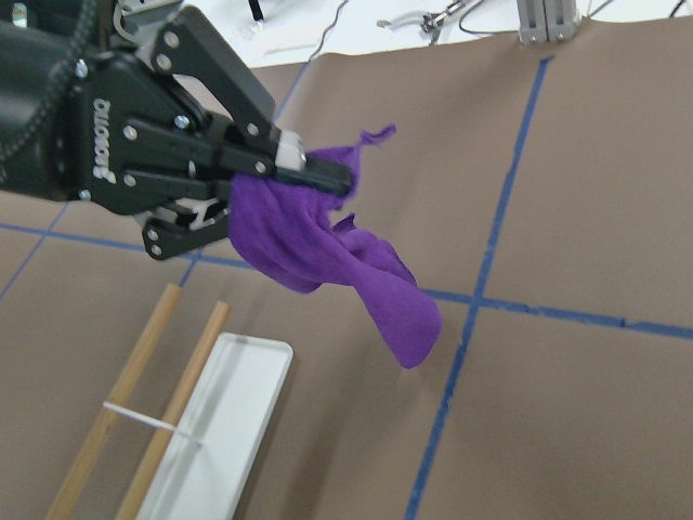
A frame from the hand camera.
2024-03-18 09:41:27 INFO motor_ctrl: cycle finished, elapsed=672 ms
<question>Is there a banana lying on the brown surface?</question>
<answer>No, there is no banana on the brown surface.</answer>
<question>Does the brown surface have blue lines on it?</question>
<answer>Yes, blue lines cross the brown surface.</answer>
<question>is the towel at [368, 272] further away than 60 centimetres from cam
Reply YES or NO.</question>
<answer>NO</answer>
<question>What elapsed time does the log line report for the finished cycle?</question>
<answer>672 ms</answer>
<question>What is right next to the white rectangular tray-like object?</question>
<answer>Two wooden rods</answer>
